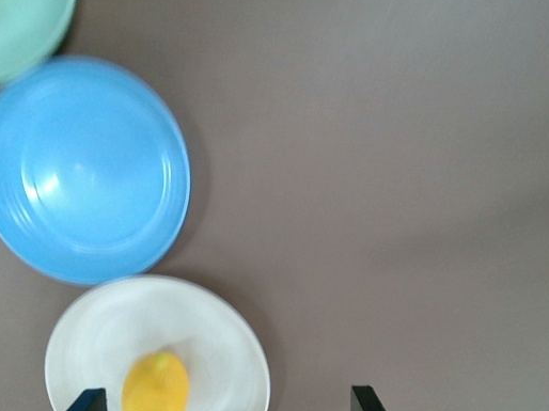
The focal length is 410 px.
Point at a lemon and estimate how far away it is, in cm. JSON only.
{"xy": [155, 391], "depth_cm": 38.2}
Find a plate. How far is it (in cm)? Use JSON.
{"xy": [127, 319], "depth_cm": 40.7}
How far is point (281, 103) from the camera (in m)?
0.36
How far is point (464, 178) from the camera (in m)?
0.37
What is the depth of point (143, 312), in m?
0.40
